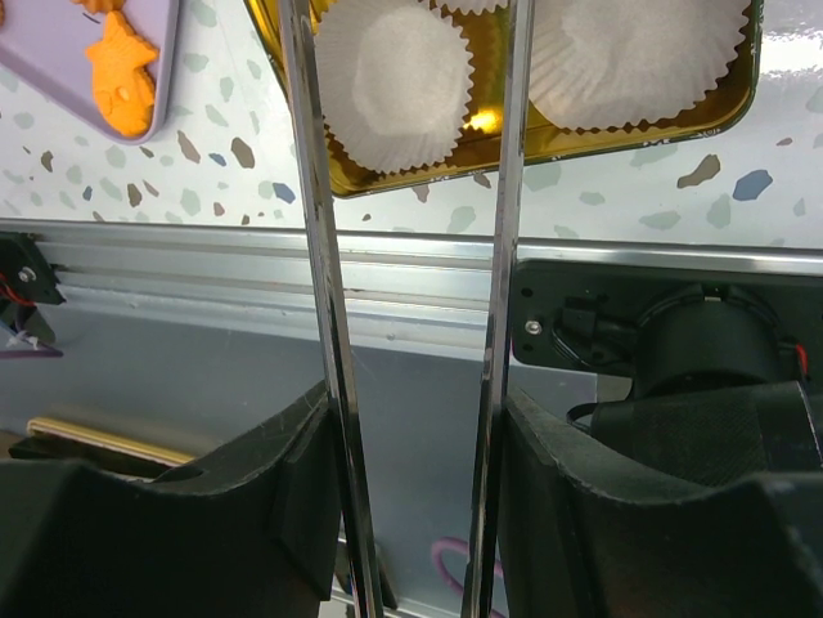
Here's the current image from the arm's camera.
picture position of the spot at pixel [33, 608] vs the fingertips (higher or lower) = lower
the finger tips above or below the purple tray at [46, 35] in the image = below
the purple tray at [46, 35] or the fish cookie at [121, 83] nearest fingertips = the fish cookie
